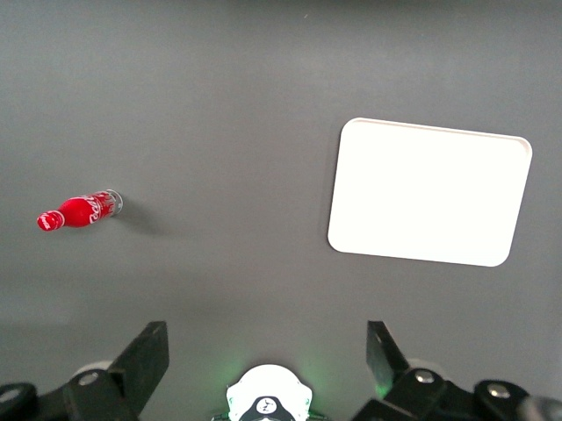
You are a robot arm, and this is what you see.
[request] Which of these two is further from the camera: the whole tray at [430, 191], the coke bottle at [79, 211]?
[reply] the whole tray
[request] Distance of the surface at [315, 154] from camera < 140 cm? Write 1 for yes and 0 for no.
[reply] 1
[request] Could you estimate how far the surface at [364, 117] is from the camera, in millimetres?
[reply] 639 mm
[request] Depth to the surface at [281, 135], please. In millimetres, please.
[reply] 642 mm
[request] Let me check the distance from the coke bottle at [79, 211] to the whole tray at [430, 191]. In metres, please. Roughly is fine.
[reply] 0.63 m
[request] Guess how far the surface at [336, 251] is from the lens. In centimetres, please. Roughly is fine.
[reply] 68 cm
